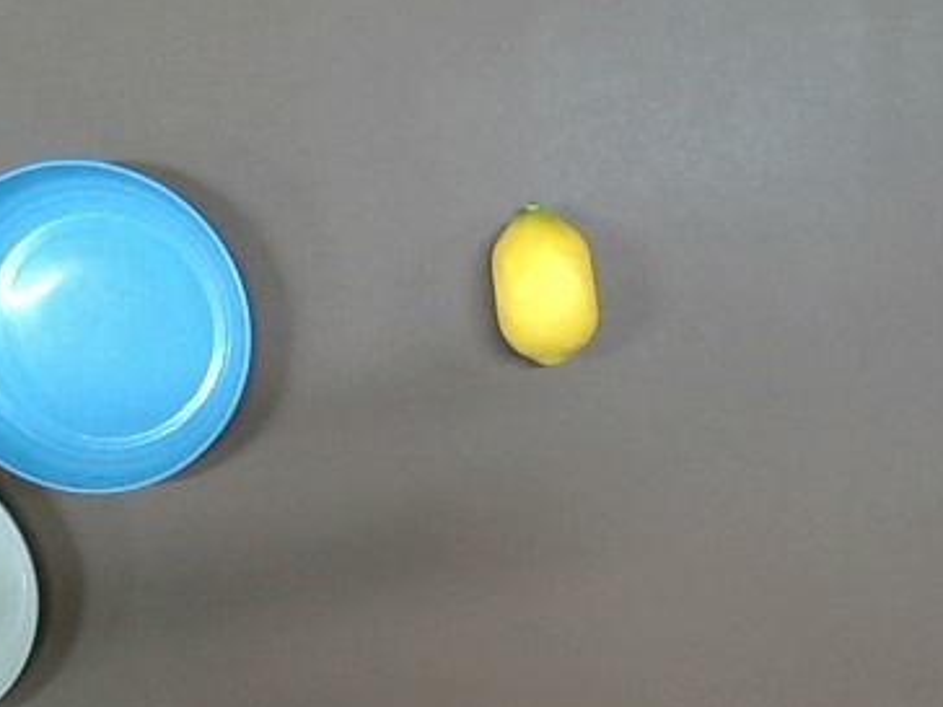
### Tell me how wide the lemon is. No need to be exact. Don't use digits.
Two inches.

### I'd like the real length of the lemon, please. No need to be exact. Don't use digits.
Four inches.

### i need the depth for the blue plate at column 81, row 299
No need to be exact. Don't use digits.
Twenty-four inches.

